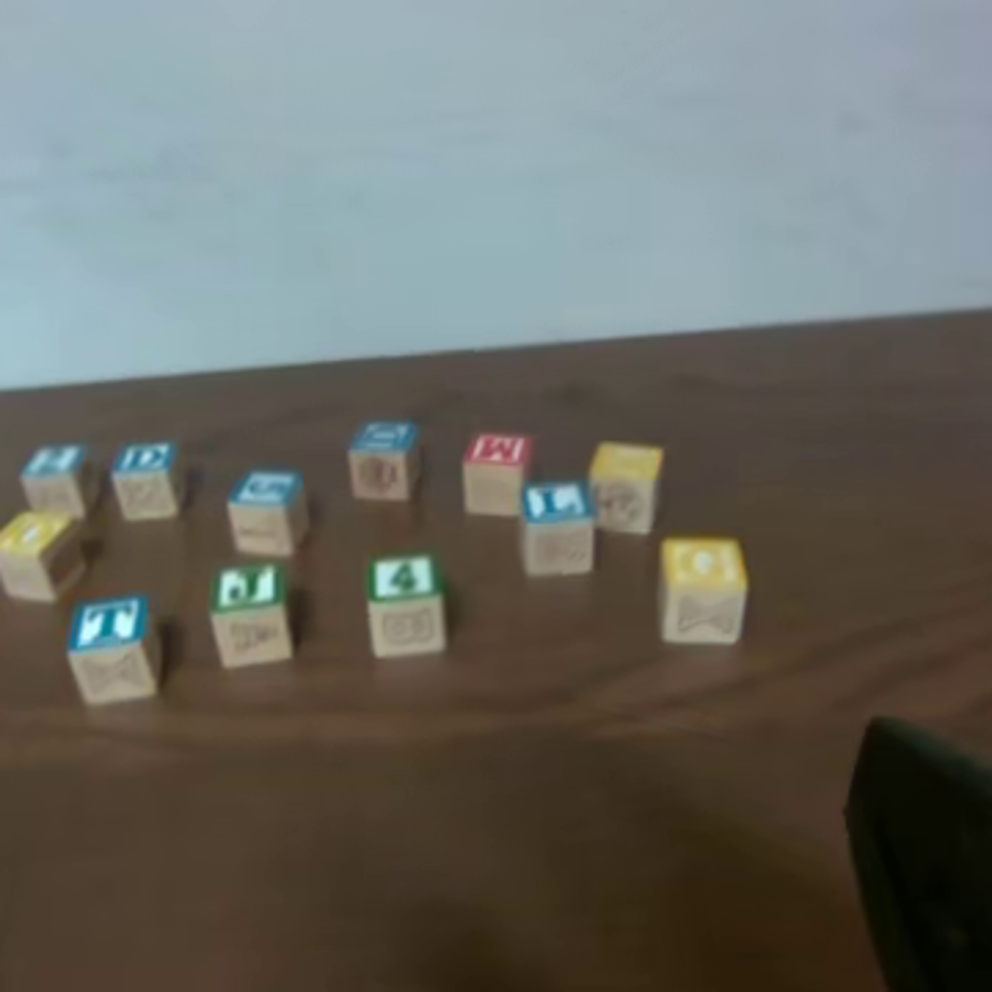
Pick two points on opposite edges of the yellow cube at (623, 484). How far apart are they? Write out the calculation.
True size: about 4.2 cm
Endpoints: (619, 529), (628, 444)
Size in pixels = sqrt((628 - 619)^2 + (529 - 444)^2) = 85 px
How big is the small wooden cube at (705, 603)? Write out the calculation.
True size: about 4.2 cm
Endpoints: (705, 538), (705, 643)
Size in pixels = 643 - 538 = 105 px
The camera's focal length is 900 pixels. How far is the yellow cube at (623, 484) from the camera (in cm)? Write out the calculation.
Distance = focal length * true size / size in pixels = 900 * 4.2 / 85 = 44.5 cm
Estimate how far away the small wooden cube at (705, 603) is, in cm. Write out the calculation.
Distance = focal length * true size / size in pixels = 900 * 4.2 / 105 = 36.0 cm
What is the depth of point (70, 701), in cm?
37.1
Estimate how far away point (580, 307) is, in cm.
60.8
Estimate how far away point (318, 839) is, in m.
0.30
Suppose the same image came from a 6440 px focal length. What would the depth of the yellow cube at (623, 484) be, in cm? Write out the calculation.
Distance = focal length * true size / size in pixels = 6440 * 4.2 / 85 = 318.2 cm
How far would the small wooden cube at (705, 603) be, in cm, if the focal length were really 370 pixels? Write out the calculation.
Distance = focal length * true size / size in pixels = 370 * 4.2 / 105 = 14.8 cm
